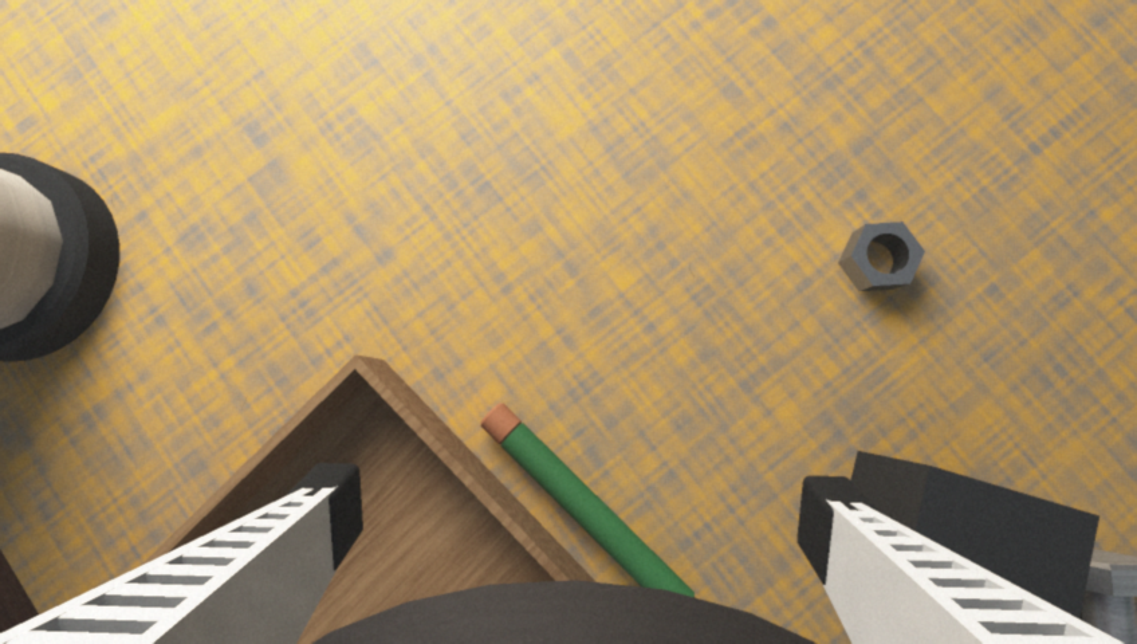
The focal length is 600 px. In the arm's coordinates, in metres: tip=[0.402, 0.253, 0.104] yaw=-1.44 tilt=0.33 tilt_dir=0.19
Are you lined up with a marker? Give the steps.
Marker: at (581, 502)
Where the gripper would land: (586, 450)
Offset right in the picture ≈ -0.001 m
Offset up in the picture ≈ -0.019 m
Picture right, in the arm's axes = (cos(yaw), sin(yaw)) = (cos(-1.44), sin(-1.44)) = (0.130, -0.991)
Picture up, in the arm's axes = (-sin(yaw), cos(yaw)) = (0.991, 0.130)
Move = offset right × picture right + offset up × picture up = -0.001 × (0.130, -0.991) + (-0.019) × (0.991, 0.130) = (-0.019, -0.001) m
New position = tip + move = (0.402, 0.253) + (-0.019, -0.001) = (0.383, 0.252) m
Length of the move = √((-0.019)² + (-0.001)²) = 0.019 m
Lined up (within 0.02 m)? 0.019 < 0.02, so yes
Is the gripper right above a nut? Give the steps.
Nut: at (896, 246)
Where the gripper would land: (586, 450)
Offset right in the picture ≈ 0.128 m
Offset up in the picture ≈ 0.088 m
Picture right, in the arm's axes = (cos(yaw), sin(yaw)) = (cos(-1.44), sin(-1.44)) = (0.130, -0.991)
Picture up, in the arm's axes = (-sin(yaw), cos(yaw)) = (0.991, 0.130)
Move = offset right × picture right + offset up × picture up = 0.128 × (0.130, -0.991) + 0.088 × (0.991, 0.130) = (0.104, -0.115) m
New position = tip + move = (0.402, 0.253) + (0.104, -0.115) = (0.506, 0.138) m
Length of the move = √(0.104² + (-0.115)²) = 0.155 m
Lined up (within 0.02 m)? 0.155 ≥ 0.02, so no
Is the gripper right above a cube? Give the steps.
Cube: at (987, 525)
Where the gripper would land: (586, 450)
Offset right in the picture ≈ 0.128 m
Offset up in the picture ≈ -0.015 m
Picture right, in the arm's axes = (cos(yaw), sin(yaw)) = (cos(-1.44), sin(-1.44)) = (0.130, -0.991)
Picture up, in the arm's axes = (-sin(yaw), cos(yaw)) = (0.991, 0.130)
Move = offset right × picture right + offset up × picture up = 0.128 × (0.130, -0.991) + (-0.015) × (0.991, 0.130) = (0.002, -0.129) m
New position = tip + move = (0.402, 0.253) + (0.002, -0.129) = (0.404, 0.124) m
Length of the move = √(0.002² + (-0.129)²) = 0.129 m
Lined up (within 0.02 m)? 0.129 ≥ 0.02, so no
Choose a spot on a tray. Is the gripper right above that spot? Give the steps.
Tray: at (400, 501)
Where the gripper would land: (586, 450)
Offset right in the picture ≈ -0.077 m
Offset up in the picture ≈ -0.022 m
Picture right, in the arm's axes = (cos(yaw), sin(yaw)) = (cos(-1.44), sin(-1.44)) = (0.130, -0.991)
Picture up, in the arm's axes = (-sin(yaw), cos(yaw)) = (0.991, 0.130)
Move = offset right × picture right + offset up × picture up = -0.077 × (0.130, -0.991) + (-0.022) × (0.991, 0.130) = (-0.032, 0.073) m
New position = tip + move = (0.402, 0.253) + (-0.032, 0.073) = (0.370, 0.326) m
Length of the move = √((-0.032)² + 0.073²) = 0.080 m
Lined up (within 0.02 m)? 0.080 ≥ 0.02, so no
